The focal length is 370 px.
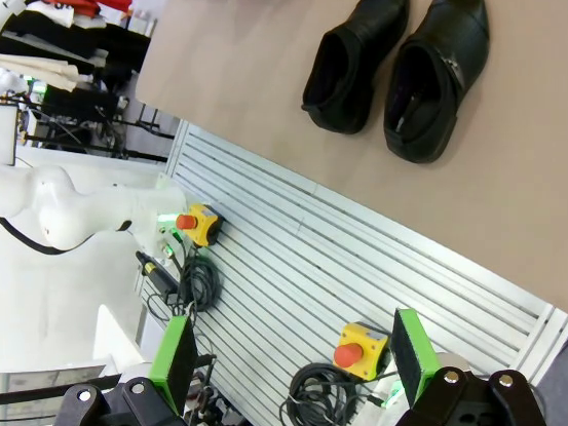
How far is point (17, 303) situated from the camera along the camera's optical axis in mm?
1579

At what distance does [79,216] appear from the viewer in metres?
0.727

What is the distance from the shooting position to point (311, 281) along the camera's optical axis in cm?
73.2

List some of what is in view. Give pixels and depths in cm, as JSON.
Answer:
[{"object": "ribbed grey panel", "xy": [299, 259], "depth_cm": 75.4}]

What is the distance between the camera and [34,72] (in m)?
1.461

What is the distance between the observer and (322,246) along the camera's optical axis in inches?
28.38

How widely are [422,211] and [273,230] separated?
1.295 feet

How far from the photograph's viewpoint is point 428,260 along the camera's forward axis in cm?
58.4

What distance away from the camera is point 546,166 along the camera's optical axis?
1.182ft

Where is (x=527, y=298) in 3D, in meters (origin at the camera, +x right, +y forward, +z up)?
(0.371, 0.477, -0.130)

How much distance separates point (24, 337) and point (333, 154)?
2047mm

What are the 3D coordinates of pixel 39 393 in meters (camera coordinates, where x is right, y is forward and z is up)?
(-0.366, 0.427, -0.269)

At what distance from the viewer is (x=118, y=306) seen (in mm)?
2088

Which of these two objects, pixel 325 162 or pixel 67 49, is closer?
pixel 325 162

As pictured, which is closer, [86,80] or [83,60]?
[83,60]

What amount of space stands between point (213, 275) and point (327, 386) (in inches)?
15.47

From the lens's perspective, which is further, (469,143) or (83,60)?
(83,60)

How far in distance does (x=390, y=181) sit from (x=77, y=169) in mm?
1309
